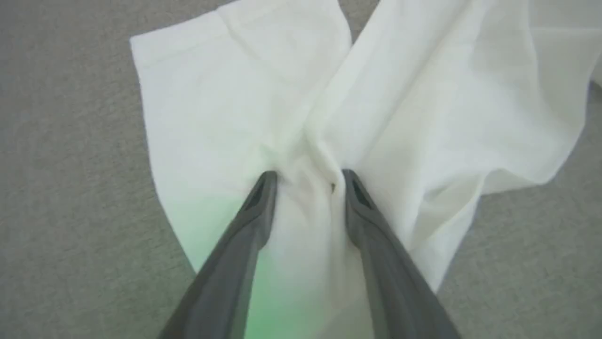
The nearer to the camera, of the spot at pixel [183, 237] and the spot at pixel [114, 15], is the spot at pixel [183, 237].
The camera sees the spot at pixel [127, 238] at a depth of 104 mm.
The distance from the camera to the spot at pixel [167, 270] is 100 mm.
The distance of the spot at pixel [51, 196] from the spot at pixel [183, 237] is about 82 mm.
The straight-line distance between the spot at pixel [67, 117] and the spot at pixel [127, 238] is 77 mm.
From the viewpoint of this photo, the spot at pixel [51, 196] is 114 mm away.
The image puts the spot at pixel [67, 117] at a depth of 119 mm.
Along the camera's viewing axis, the spot at pixel [159, 218] is 103 mm out.
